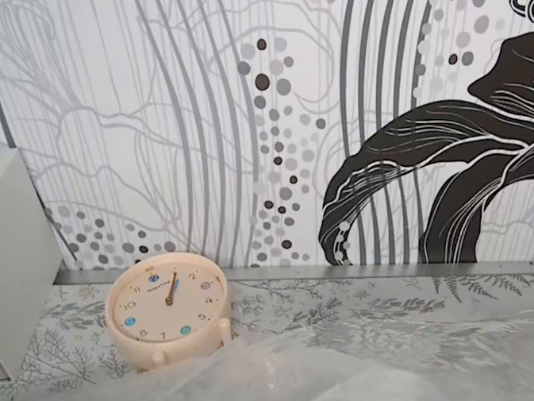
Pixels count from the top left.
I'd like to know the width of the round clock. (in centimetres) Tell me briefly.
I'd say 12.3 cm.
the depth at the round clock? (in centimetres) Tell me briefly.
The depth is 56.2 cm.
